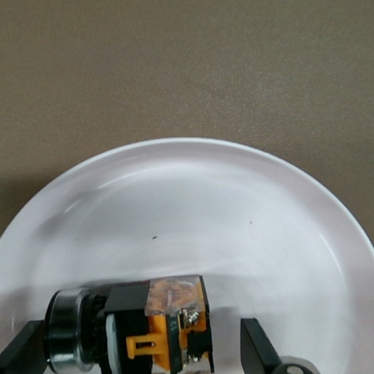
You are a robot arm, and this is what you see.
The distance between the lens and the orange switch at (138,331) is 5 inches.
